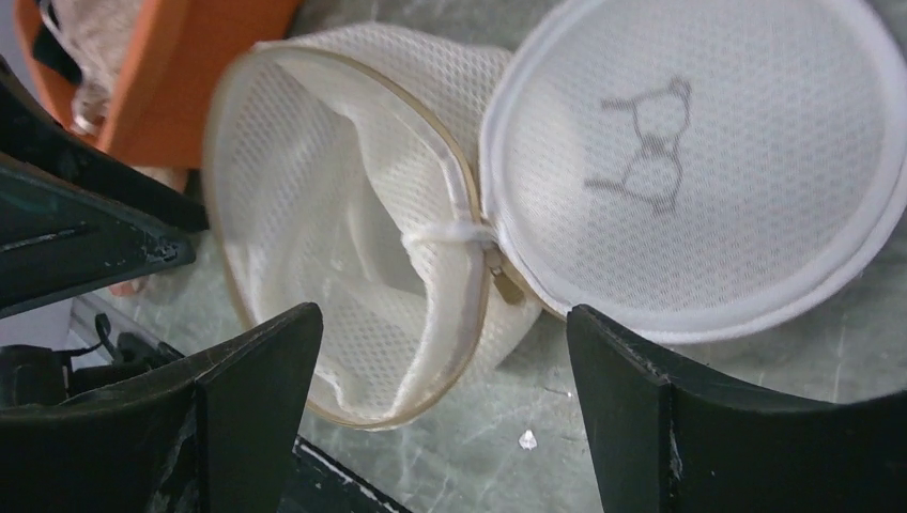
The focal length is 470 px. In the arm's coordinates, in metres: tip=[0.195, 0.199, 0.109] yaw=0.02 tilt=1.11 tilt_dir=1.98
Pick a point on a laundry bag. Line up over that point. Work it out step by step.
Laundry bag: pixel (665, 186)
Going straight down, the gripper lands at: (540, 310)
Offset right in the image ≈ 0.047 m
Offset up in the image ≈ 0.053 m
Image right, in the arm's axes = (cos(yaw), sin(yaw)) = (cos(0.02), sin(0.02)) = (1.000, 0.020)
Image up, in the arm's axes = (-sin(yaw), cos(yaw)) = (-0.020, 1.000)
Move = offset right * image right + offset up * image up = 0.047 * (1.000, 0.020) + 0.053 * (-0.020, 1.000) = (0.046, 0.054) m
Goal = tip + move = (0.195, 0.199) + (0.046, 0.054) = (0.241, 0.253) m
Length of the move = sqrt(0.046^2 + 0.054^2) = 0.071 m
Lined up already (within 0.02 m)? 0.071 >= 0.02, so no
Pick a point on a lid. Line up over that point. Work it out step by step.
Lid: pixel (694, 143)
Going straight down, the gripper lands at: (540, 310)
Offset right in the image ≈ 0.058 m
Offset up in the image ≈ 0.070 m
Image right, in the arm's axes = (cos(yaw), sin(yaw)) = (cos(0.02), sin(0.02)) = (1.000, 0.020)
Image up, in the arm's axes = (-sin(yaw), cos(yaw)) = (-0.020, 1.000)
Move = offset right * image right + offset up * image up = 0.058 * (1.000, 0.020) + 0.070 * (-0.020, 1.000) = (0.057, 0.071) m
Goal = tip + move = (0.195, 0.199) + (0.057, 0.071) = (0.252, 0.270) m
Length of the move = sqrt(0.057^2 + 0.071^2) = 0.091 m
Lined up already (within 0.02 m)? 0.091 >= 0.02, so no
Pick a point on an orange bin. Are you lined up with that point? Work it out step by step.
Orange bin: pixel (194, 34)
Going straight down, the gripper lands at: (540, 310)
Offset right in the image ≈ -0.225 m
Offset up in the image ≈ 0.184 m
Image right, in the arm's axes = (cos(yaw), sin(yaw)) = (cos(0.02), sin(0.02)) = (1.000, 0.020)
Image up, in the arm's axes = (-sin(yaw), cos(yaw)) = (-0.020, 1.000)
Move = offset right * image right + offset up * image up = -0.225 * (1.000, 0.020) + 0.184 * (-0.020, 1.000) = (-0.229, 0.179) m
Goal = tip + move = (0.195, 0.199) + (-0.229, 0.179) = (-0.034, 0.378) m
Length of the move = sqrt((-0.229)^2 + 0.179^2) = 0.291 m
Lined up (within 0.02 m)? 0.291 >= 0.02, so no
